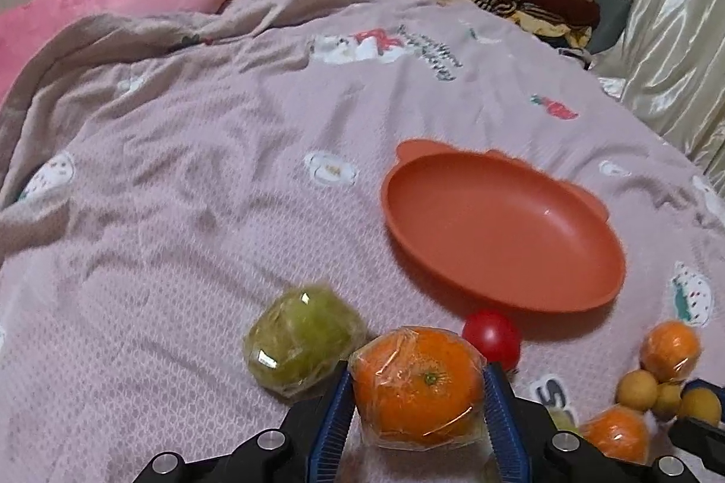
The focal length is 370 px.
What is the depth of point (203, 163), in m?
0.19
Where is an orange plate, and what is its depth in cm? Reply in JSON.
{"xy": [503, 238], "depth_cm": 23.0}
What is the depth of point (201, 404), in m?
0.13
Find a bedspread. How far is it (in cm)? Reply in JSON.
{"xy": [180, 238], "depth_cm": 16.5}
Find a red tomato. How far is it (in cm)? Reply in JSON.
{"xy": [493, 334], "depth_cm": 16.4}
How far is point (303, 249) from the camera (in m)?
0.19
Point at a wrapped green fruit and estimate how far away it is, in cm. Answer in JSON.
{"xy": [301, 340], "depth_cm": 13.0}
